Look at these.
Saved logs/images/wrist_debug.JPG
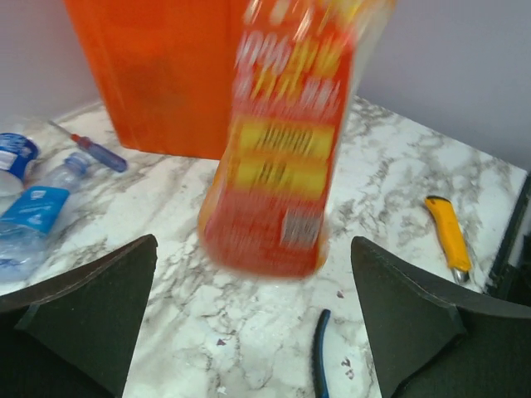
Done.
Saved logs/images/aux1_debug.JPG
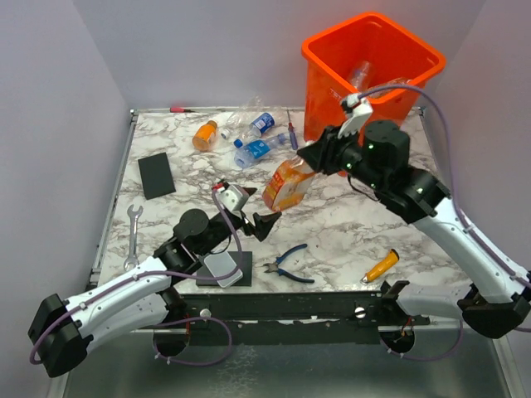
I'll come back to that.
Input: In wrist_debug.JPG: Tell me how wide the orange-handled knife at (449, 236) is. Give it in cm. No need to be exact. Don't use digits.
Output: Three centimetres.
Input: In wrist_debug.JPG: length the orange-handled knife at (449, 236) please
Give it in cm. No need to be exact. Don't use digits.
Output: Thirteen centimetres.
